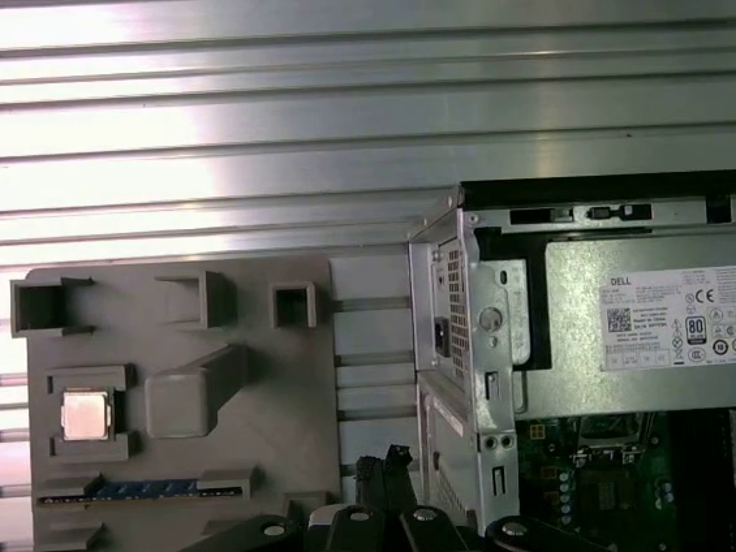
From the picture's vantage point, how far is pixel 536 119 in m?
0.393

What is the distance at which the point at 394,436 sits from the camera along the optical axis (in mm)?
378

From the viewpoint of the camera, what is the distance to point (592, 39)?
39.7 centimetres

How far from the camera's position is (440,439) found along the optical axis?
0.290m

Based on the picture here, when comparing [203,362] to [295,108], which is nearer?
[203,362]

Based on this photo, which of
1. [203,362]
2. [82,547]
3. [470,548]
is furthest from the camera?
[82,547]

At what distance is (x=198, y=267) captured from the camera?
372 millimetres

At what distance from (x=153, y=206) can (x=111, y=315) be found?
8.5 cm

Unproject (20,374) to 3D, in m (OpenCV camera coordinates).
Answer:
(-0.255, 0.072, 0.366)

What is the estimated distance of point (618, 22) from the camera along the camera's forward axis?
0.399 metres

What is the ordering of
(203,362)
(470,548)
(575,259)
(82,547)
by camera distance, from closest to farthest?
(470,548) < (575,259) < (203,362) < (82,547)

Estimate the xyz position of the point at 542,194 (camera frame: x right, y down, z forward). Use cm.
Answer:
(7.2, -3.4, 21.5)

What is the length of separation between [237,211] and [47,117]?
0.522 ft

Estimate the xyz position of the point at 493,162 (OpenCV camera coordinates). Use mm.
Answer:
(93, -85, 390)

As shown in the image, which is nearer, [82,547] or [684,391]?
[684,391]

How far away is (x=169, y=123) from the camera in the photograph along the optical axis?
1.241 ft

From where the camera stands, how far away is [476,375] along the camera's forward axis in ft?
0.689

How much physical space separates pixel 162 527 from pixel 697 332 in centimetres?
35.4

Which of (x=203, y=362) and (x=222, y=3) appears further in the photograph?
(x=222, y=3)

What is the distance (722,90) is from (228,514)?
0.486 meters

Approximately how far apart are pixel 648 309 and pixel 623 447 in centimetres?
18.3

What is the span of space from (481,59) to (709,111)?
0.180 m

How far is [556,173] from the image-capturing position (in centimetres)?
39.2
